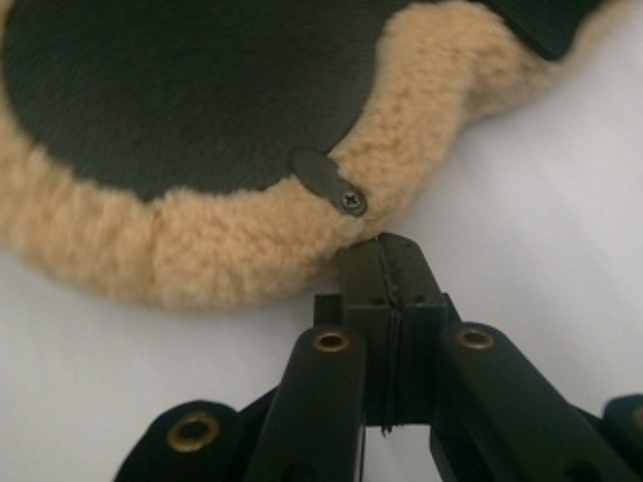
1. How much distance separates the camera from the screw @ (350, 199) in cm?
The estimated depth of the screw @ (350, 199) from the camera is 11.0 cm.
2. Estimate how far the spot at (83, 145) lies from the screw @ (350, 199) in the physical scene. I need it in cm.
The distance separating the screw @ (350, 199) and the spot at (83, 145) is roughly 6.8 cm.
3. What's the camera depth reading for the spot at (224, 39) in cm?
In camera coordinates, the spot at (224, 39) has a depth of 12.4 cm.
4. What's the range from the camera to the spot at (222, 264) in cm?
The spot at (222, 264) is at a depth of 10.5 cm.
